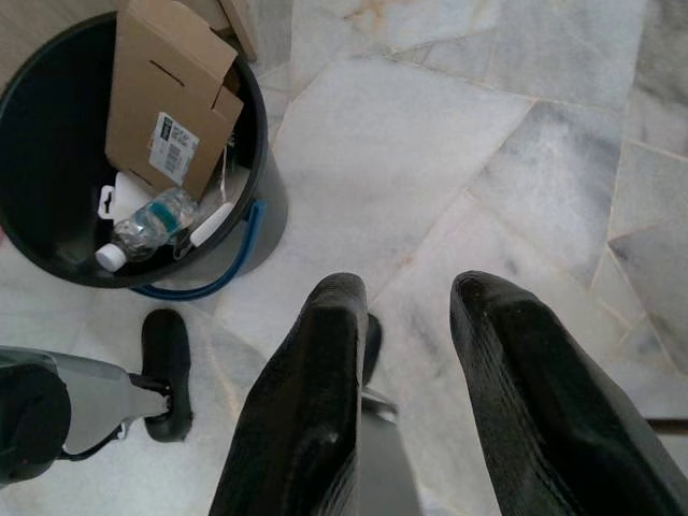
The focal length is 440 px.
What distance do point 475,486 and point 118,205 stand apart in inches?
25.10

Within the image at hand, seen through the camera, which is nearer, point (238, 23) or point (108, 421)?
point (108, 421)

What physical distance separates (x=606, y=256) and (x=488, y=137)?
25.5cm

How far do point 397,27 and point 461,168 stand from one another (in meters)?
0.254

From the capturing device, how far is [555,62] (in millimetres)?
690

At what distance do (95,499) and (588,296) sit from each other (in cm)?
80.2

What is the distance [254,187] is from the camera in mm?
395

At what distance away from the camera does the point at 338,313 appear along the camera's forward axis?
70 mm

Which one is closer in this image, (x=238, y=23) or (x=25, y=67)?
(x=25, y=67)

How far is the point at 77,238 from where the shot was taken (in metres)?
0.514

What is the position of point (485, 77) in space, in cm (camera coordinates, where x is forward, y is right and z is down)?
(69.2, 22.7, -27.8)

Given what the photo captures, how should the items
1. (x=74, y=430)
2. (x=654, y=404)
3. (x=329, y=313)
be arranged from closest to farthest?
(x=329, y=313) → (x=74, y=430) → (x=654, y=404)

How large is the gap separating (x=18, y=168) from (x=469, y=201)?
1.900 feet

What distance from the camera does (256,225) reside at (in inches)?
16.43

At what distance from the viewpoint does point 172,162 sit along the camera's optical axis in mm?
519

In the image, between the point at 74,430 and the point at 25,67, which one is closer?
the point at 74,430

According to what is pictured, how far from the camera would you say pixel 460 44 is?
2.292 ft

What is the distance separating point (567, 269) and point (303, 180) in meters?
0.425

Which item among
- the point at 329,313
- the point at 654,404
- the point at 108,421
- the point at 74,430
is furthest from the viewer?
the point at 654,404

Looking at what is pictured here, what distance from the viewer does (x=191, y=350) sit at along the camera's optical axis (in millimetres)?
671

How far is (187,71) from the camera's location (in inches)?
15.93

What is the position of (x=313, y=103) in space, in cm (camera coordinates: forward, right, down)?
(70.0, -4.7, -23.9)

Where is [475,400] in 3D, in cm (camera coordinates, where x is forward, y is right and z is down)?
(8.6, 2.6, 2.9)
